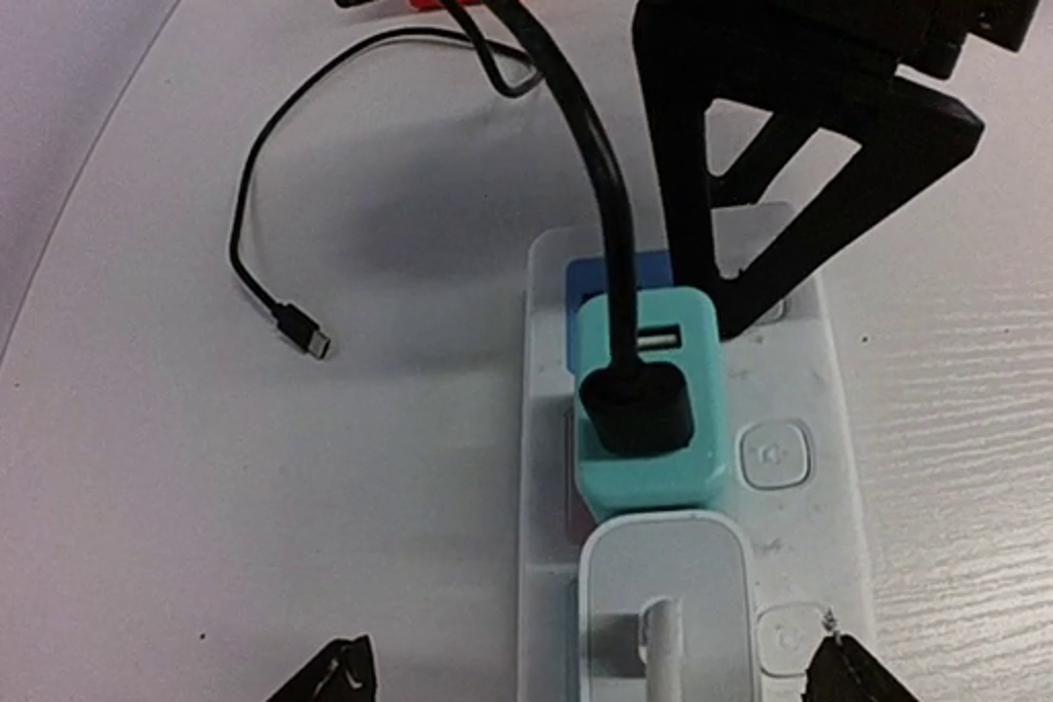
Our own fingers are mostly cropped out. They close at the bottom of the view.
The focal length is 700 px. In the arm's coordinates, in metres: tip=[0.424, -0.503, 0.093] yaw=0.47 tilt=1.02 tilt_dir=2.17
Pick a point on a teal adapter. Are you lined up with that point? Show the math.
Teal adapter: pixel (686, 477)
Going straight down, the gripper lands at: (594, 685)
Offset right in the image ≈ 0.015 m
Offset up in the image ≈ 0.032 m
Image right, in the arm's axes = (cos(yaw), sin(yaw)) = (cos(0.47), sin(0.47)) = (0.892, 0.453)
Image up, in the arm's axes = (-sin(yaw), cos(yaw)) = (-0.453, 0.892)
Move = offset right · image right + offset up · image up = 0.015 · (0.892, 0.453) + 0.032 · (-0.453, 0.892) = (-0.001, 0.035) m
Goal = tip + move = (0.424, -0.503) + (-0.001, 0.035) = (0.423, -0.468) m
Distance to move = √((-0.001)² + 0.035²) = 0.035 m
Lined up (within 0.02 m)? 0.035 ≥ 0.02, so no
